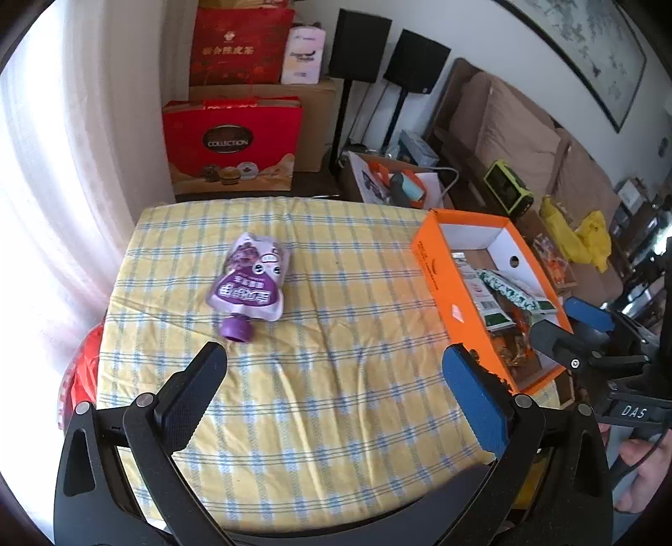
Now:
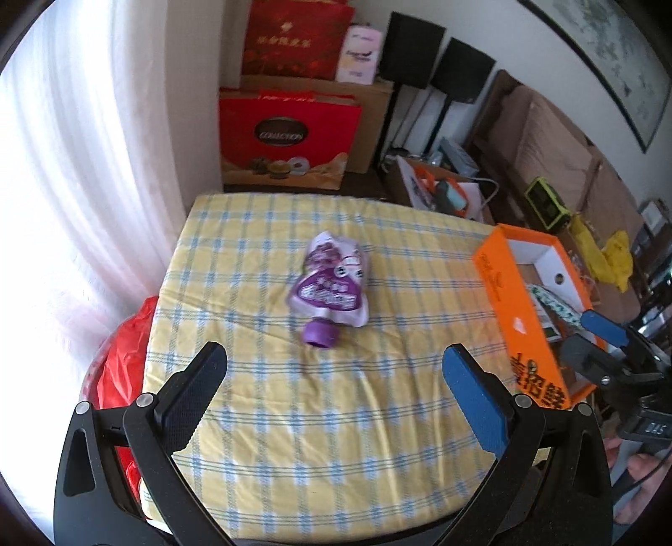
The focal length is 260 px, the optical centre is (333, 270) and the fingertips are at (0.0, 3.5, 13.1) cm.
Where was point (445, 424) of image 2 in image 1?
[371, 418]
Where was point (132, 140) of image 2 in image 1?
[79, 166]
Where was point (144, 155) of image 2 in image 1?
[89, 178]
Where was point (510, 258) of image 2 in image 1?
[444, 244]
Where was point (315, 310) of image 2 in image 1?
[232, 307]
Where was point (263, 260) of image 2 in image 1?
[194, 263]
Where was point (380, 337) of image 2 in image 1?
[299, 331]
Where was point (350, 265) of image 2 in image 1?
[267, 262]
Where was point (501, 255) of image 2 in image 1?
[434, 241]
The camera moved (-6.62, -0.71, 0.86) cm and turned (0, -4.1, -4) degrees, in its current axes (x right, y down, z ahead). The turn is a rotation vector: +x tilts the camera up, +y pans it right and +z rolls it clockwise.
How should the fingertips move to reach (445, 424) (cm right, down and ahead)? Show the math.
Match in image 1: (371, 418)
Lens distortion: too large to triangulate
Depth ≈ 20.2 cm
Right of the camera ≈ 10.9 cm
Down from the camera ≈ 14.9 cm
From the fingertips = (right, down, depth) − fingertips = (10.9, 14.9, 20.2) − (0.0, 3.5, 13.1) = (10.9, 11.4, 7.1) cm
If I closed now, would that point be between the fingertips? no
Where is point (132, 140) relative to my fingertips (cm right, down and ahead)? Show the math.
Match in image 1: (79, 166)
Lens distortion: too large to triangulate
Depth ≈ 17.8 cm
Right of the camera ≈ -20.3 cm
Down from the camera ≈ -13.1 cm
From the fingertips = (right, down, depth) − fingertips = (-20.3, -13.1, 17.8) − (0.0, 3.5, 13.1) = (-20.3, -16.6, 4.7) cm
If I closed now, would that point be between the fingertips? no
